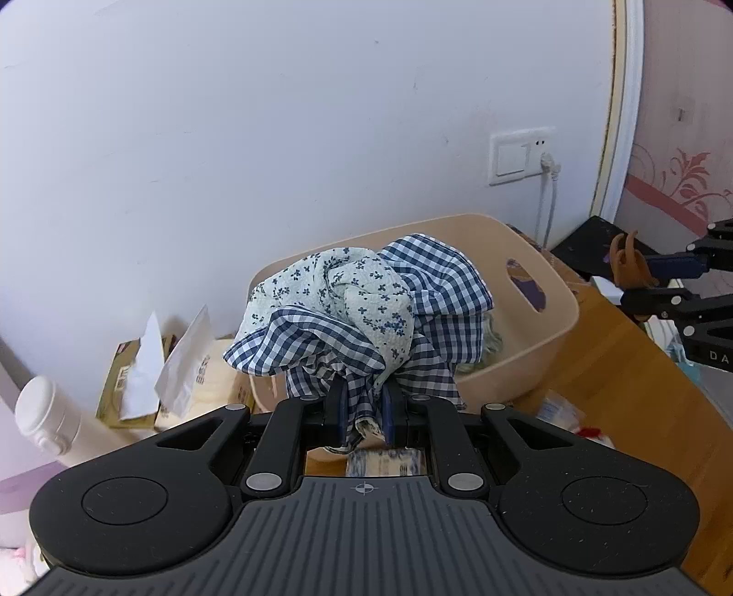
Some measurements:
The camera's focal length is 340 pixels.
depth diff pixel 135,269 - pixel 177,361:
5cm
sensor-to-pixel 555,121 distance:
40cm
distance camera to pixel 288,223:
40cm
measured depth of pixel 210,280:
41cm
